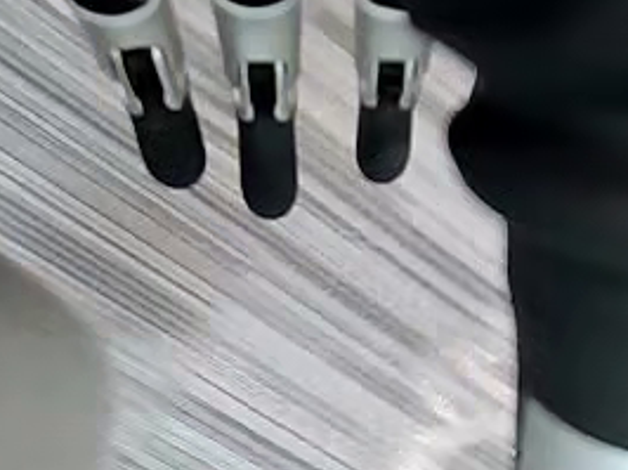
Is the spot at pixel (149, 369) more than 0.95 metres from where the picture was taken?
No.

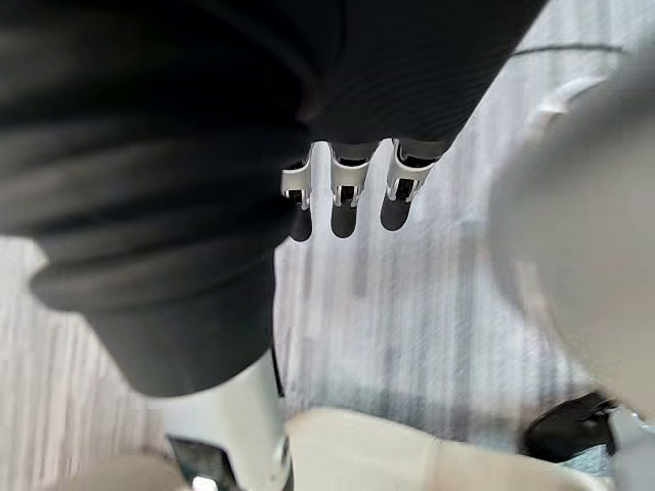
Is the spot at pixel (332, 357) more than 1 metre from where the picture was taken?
No.

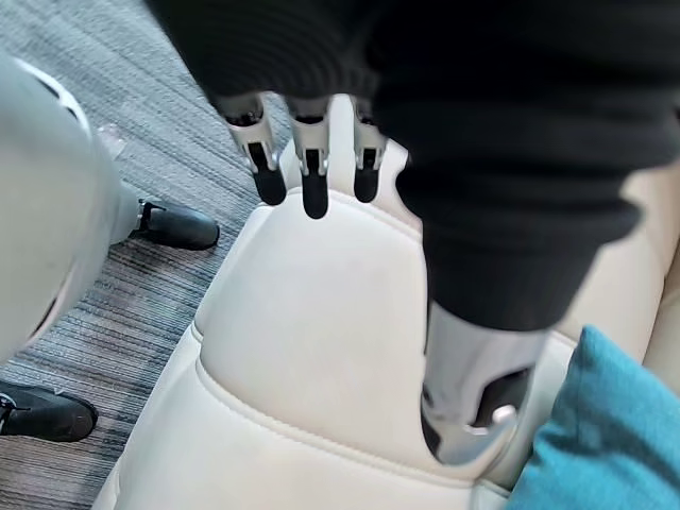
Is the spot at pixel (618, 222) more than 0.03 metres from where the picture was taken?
Yes.

